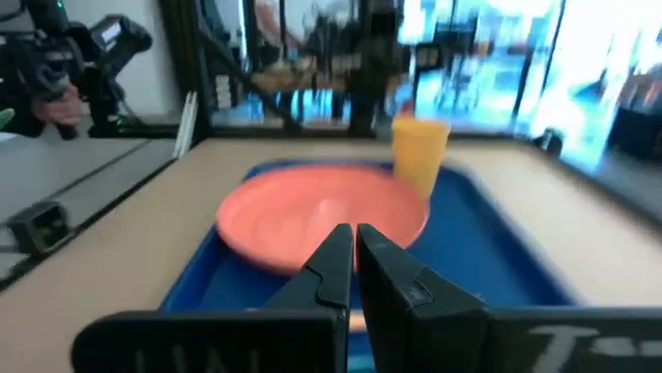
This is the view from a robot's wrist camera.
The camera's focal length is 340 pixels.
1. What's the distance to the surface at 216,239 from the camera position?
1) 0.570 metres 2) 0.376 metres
2)
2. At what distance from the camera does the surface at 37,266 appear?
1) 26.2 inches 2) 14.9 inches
2)
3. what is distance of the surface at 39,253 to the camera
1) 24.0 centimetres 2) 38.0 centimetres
2)
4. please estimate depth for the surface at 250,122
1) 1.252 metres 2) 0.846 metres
2)
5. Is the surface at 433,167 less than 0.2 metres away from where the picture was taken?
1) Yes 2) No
2)
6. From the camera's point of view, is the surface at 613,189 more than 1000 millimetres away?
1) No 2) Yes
1)
